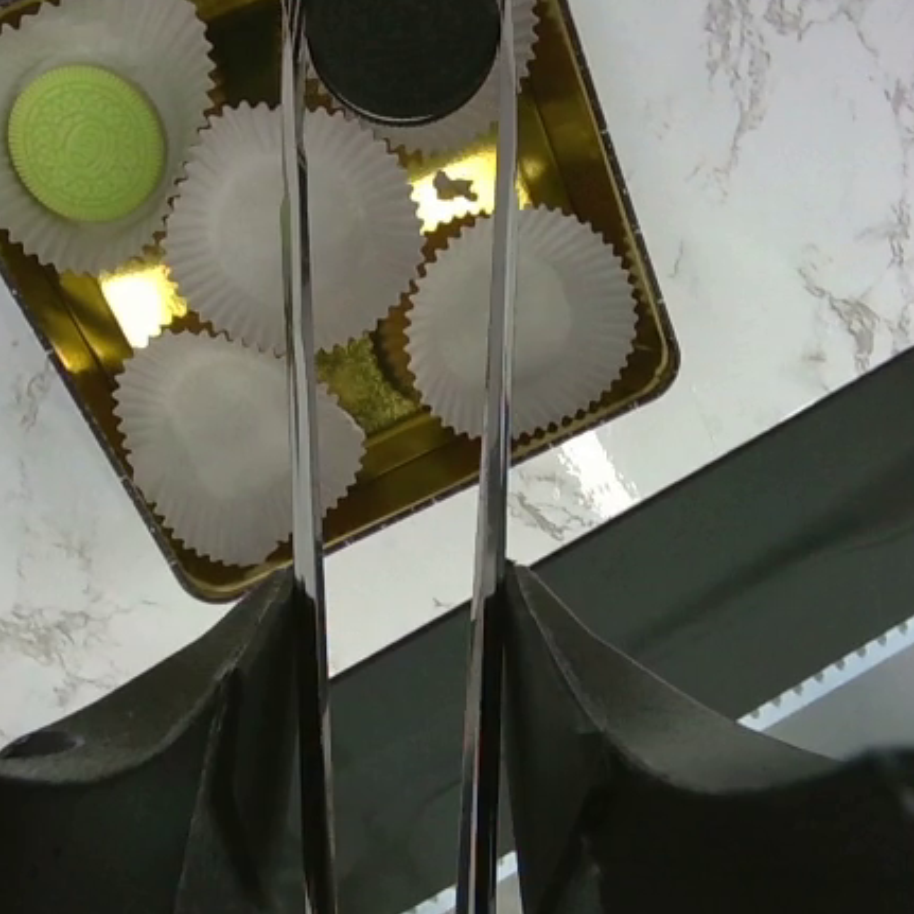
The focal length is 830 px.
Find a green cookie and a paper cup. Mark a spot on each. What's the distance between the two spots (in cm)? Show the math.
Green cookie: at (85, 132), depth ≈ 24.5 cm
Paper cup: at (204, 406), depth ≈ 26.0 cm
Gap in the image plane ≈ 8.7 cm
Depth gap = 26.0 - 24.5 = 1.5 cm
Straight-line distance = sqrt(gap in the image plane^2 + depth gap^2) = sqrt(8.7^2 + 1.5^2) = 8.8 cm
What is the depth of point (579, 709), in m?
0.08
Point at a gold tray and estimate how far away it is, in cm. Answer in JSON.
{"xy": [85, 321], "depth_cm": 26.1}
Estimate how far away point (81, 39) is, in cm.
23.3
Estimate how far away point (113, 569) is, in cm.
30.1
